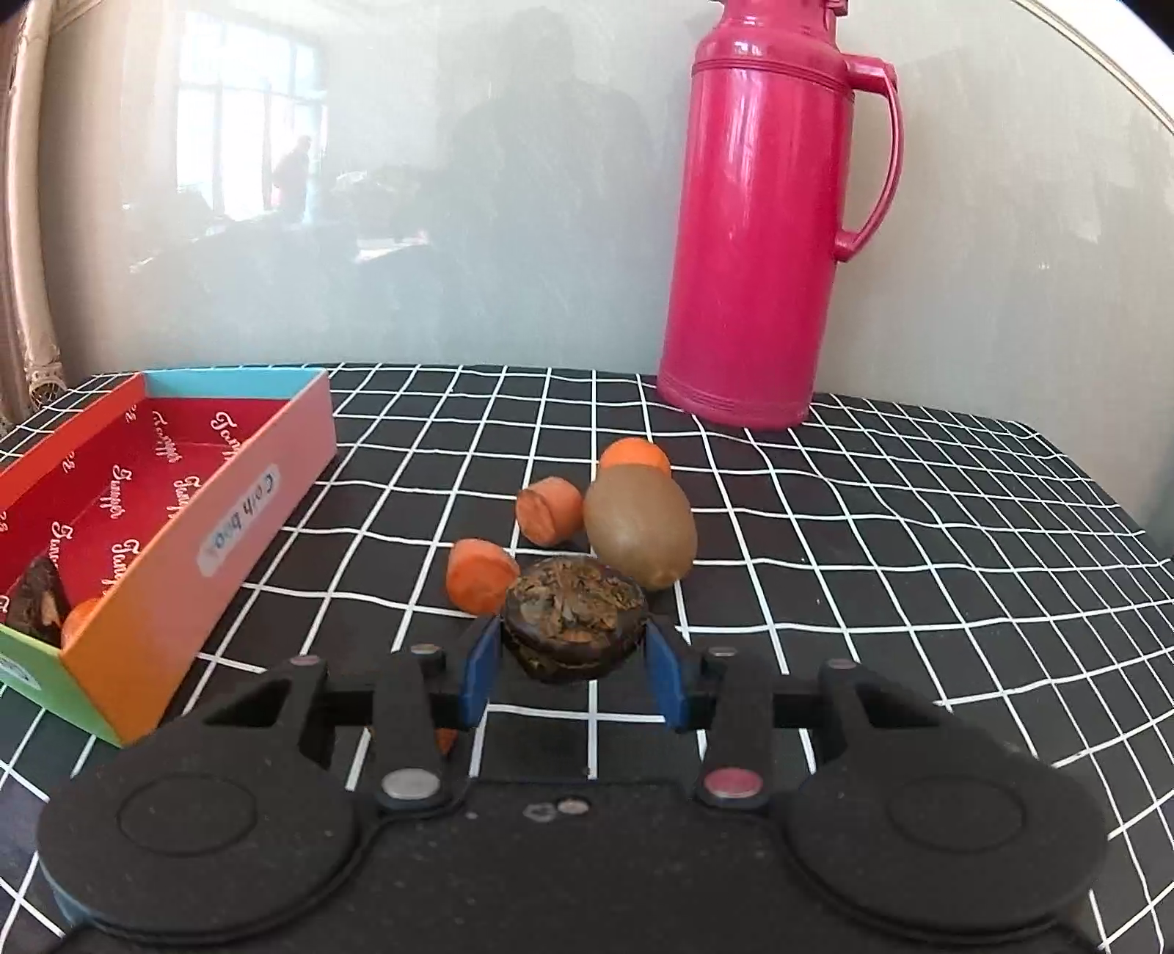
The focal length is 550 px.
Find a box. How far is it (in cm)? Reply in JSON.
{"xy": [156, 494], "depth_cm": 26.5}
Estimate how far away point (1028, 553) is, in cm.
27.4
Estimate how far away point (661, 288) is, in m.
0.468
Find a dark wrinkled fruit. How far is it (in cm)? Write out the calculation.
Location: (577, 617)
Edges: (504, 620), (644, 620)
Size in the image = 644 - 504 = 140 px
Actual size ≈ 3.4 cm
Depth = focal length × actual size / size in the image = 550 × 3.4 / 140 = 13.4 cm
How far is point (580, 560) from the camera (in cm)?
14.4
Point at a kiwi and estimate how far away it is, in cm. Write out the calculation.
Location: (637, 514)
Edges: (589, 489), (695, 557)
Size in the image = √((695 - 589)² + (557 - 489)²) = 126 px
Actual size ≈ 5.4 cm
Depth = focal length × actual size / size in the image = 550 × 5.4 / 126 = 23.6 cm
